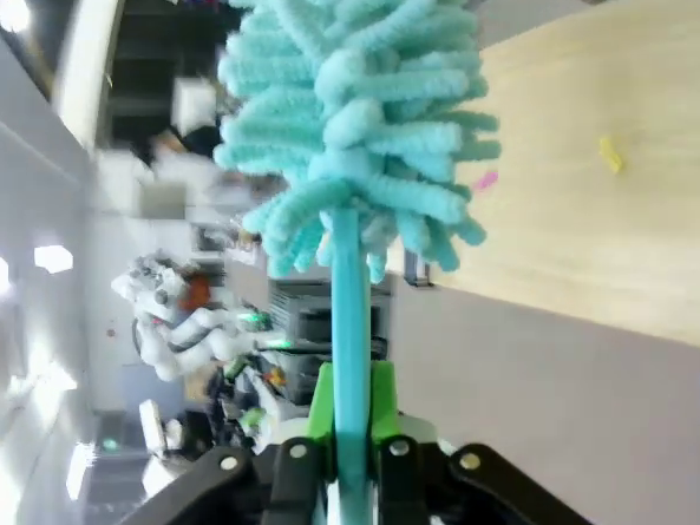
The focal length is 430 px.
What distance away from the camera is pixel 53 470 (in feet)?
10.758

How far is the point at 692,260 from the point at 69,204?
5128 mm

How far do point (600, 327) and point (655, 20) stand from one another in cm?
48.7

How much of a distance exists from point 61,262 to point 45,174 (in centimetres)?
106.4

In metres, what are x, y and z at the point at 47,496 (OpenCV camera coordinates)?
(-3.021, 2.308, 3.026)

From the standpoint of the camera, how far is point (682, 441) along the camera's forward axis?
404mm

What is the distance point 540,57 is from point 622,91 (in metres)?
0.073

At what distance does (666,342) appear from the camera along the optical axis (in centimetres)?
44.7

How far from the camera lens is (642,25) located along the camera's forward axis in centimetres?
17.5

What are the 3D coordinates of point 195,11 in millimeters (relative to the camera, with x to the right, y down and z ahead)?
(-1925, -3168, 4482)

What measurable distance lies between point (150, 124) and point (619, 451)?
5418mm

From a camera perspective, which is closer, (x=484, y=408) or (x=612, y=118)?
(x=612, y=118)

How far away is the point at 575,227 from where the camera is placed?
238 millimetres

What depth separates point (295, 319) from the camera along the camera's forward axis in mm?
2237

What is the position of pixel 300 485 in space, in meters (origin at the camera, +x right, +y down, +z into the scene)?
(-0.011, 0.049, 0.085)

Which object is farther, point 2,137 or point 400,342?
point 2,137

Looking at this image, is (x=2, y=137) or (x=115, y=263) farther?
(x=115, y=263)

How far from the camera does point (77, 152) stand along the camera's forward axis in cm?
409.9

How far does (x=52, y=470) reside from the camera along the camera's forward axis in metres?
3.259

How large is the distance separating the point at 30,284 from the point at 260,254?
270.8 cm

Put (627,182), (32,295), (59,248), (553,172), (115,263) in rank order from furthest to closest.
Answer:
(115,263) → (59,248) → (32,295) → (553,172) → (627,182)

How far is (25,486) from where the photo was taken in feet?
8.636

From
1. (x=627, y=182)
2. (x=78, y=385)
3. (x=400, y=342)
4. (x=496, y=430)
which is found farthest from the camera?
(x=78, y=385)
